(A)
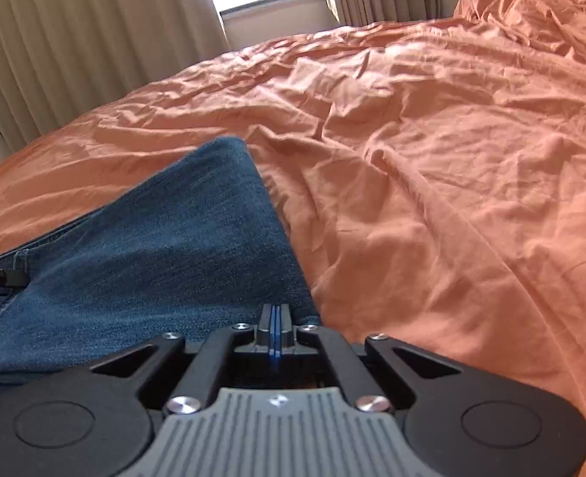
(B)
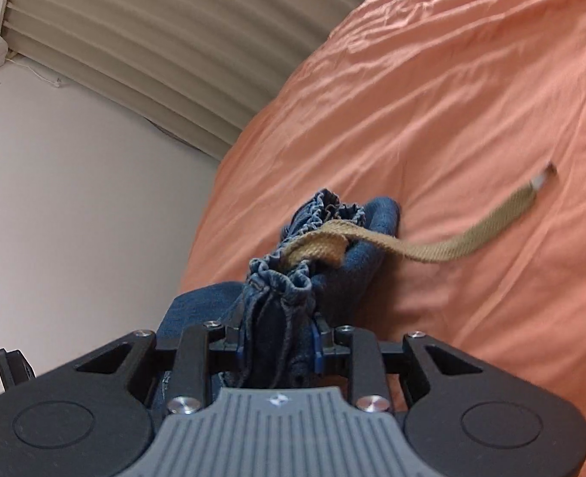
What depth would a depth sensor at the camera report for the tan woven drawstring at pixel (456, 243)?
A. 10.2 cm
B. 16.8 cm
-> B
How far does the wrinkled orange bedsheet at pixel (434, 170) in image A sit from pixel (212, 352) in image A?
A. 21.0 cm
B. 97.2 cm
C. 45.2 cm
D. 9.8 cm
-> A
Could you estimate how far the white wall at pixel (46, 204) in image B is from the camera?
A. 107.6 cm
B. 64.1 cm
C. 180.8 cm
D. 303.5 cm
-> A
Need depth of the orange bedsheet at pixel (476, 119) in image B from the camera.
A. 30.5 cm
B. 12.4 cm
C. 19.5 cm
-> C
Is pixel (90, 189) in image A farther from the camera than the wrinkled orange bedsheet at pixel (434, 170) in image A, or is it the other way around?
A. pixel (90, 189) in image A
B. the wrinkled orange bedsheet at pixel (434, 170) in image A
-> A
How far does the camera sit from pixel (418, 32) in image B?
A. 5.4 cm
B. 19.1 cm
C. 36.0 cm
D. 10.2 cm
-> C
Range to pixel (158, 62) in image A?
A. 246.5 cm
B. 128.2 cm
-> B
